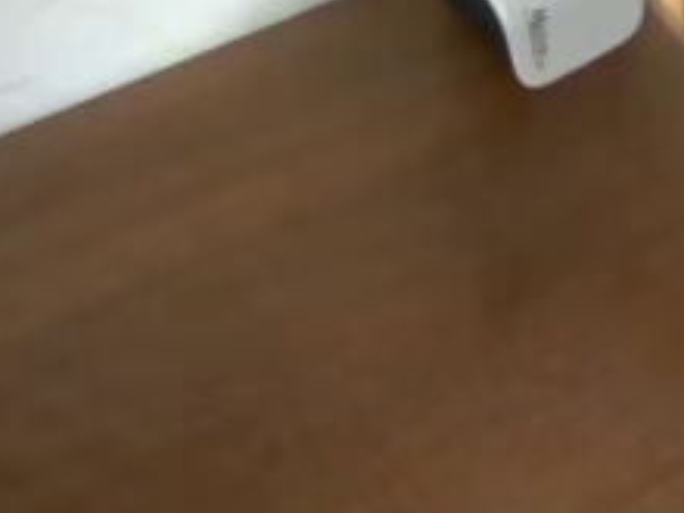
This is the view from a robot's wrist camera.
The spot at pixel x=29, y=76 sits 635 mm from the camera.
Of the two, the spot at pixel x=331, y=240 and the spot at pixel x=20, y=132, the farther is the spot at pixel x=20, y=132.
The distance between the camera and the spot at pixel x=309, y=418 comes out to 480 mm.
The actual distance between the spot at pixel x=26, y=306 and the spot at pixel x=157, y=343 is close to 82 mm.
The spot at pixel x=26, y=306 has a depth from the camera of 566 mm.
